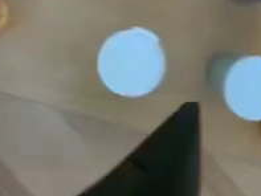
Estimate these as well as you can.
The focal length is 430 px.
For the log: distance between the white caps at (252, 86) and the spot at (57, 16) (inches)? My estimate is 4.4 inches.
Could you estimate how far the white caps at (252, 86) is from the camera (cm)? Maybe 16.9 centimetres.
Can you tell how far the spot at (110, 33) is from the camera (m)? It's roughly 0.228 metres from the lens.
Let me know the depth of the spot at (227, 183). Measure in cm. The camera is 28.4 centimetres from the spot at (227, 183).
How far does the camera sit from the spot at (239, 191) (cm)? It's roughly 28.5 centimetres from the lens.
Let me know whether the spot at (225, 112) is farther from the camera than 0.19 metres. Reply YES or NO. YES.
